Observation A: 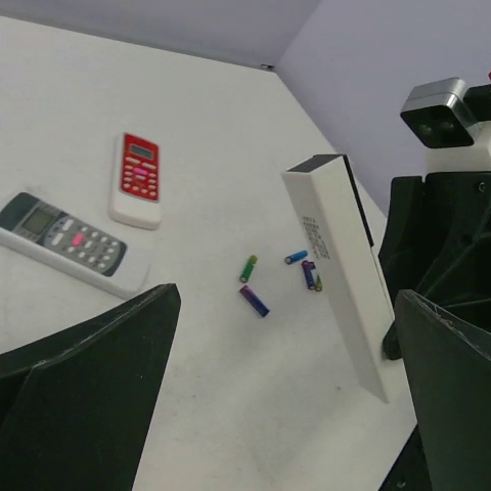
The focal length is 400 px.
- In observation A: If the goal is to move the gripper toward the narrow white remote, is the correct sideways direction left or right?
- Left
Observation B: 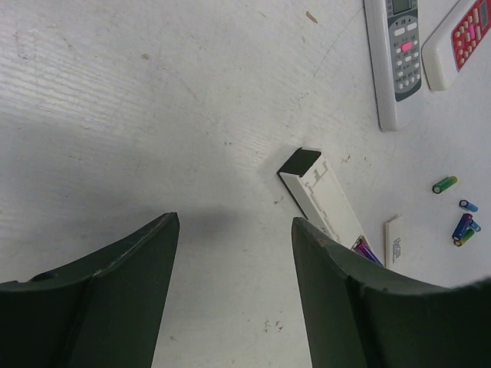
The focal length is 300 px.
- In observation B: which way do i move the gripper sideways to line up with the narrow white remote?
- Right
